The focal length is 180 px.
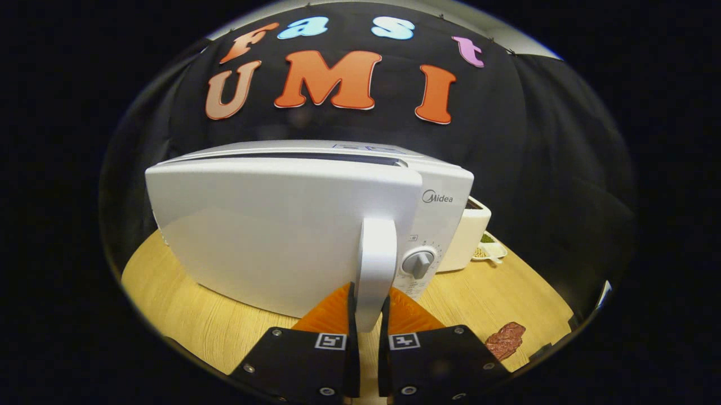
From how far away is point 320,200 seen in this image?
0.376ft

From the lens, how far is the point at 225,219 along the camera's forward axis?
0.402ft

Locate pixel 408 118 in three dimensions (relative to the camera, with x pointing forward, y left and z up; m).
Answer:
(0.554, -0.147, 0.361)

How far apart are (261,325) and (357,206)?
24.0 cm

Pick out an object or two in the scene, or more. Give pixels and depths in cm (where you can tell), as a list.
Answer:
- small white dish (491, 247): 40.5 cm
- light wooden table (186, 315)
- cream container (470, 236): 29.7 cm
- white microwave (293, 236): 12.8 cm

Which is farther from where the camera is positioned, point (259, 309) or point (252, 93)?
point (252, 93)

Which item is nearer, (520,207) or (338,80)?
(338,80)

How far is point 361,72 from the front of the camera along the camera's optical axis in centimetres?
45.6

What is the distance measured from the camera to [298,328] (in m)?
0.075

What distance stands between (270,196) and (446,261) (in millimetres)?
325

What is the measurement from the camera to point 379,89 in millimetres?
495

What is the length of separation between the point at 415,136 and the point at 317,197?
0.590 meters

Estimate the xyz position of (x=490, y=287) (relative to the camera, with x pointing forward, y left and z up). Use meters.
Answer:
(0.282, -0.256, -0.182)

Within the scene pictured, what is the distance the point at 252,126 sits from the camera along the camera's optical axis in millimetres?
524

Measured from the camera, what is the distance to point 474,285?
0.957 ft

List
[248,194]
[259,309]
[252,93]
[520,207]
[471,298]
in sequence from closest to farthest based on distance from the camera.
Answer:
[248,194] → [259,309] → [471,298] → [252,93] → [520,207]

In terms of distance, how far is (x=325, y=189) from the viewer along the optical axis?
0.111m
